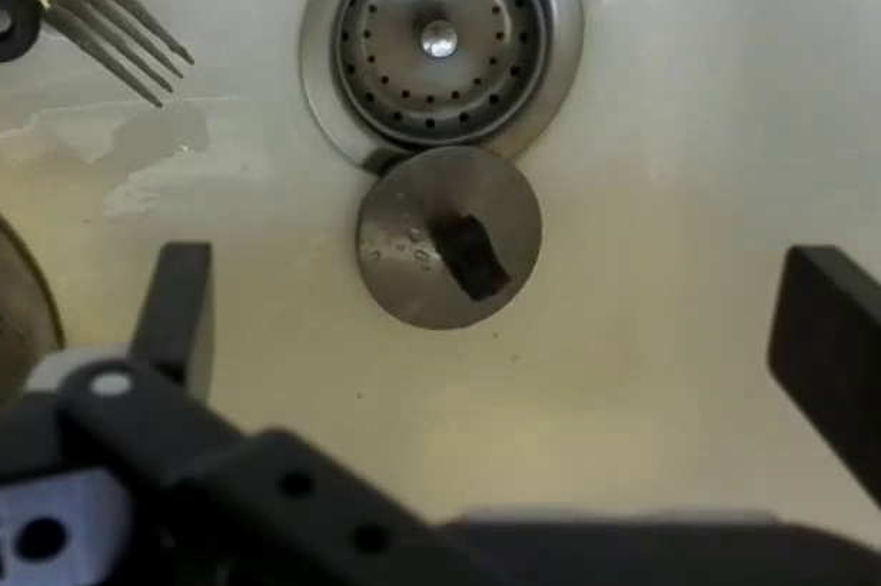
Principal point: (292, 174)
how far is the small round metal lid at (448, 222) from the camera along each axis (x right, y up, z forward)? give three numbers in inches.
2.3, -0.7, 15.8
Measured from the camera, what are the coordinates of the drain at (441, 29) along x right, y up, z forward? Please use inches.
2.2, 2.1, 15.4
